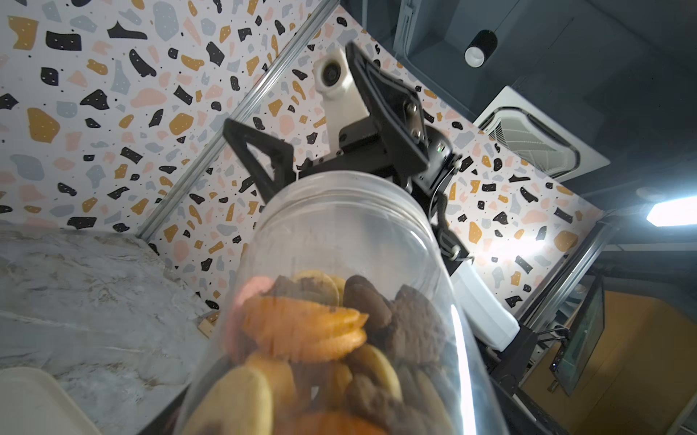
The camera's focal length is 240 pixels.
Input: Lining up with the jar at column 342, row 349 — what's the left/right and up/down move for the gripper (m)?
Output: Left by 0.001 metres, up by 0.040 metres.
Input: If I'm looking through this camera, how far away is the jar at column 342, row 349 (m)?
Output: 0.055 metres.
